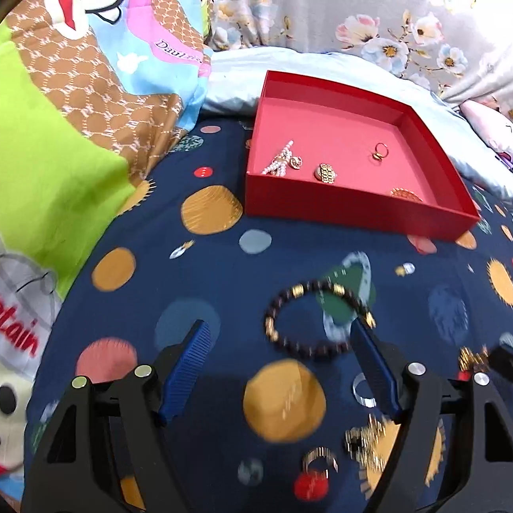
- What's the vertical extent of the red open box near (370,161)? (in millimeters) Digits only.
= 74
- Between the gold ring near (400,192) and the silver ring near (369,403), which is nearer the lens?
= silver ring
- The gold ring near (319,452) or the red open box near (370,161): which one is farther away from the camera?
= red open box
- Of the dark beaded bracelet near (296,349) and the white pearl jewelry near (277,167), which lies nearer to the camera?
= dark beaded bracelet
